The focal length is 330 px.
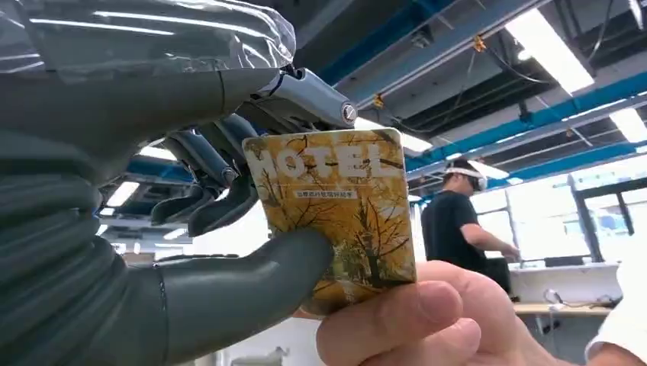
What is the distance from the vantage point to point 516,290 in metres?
2.38
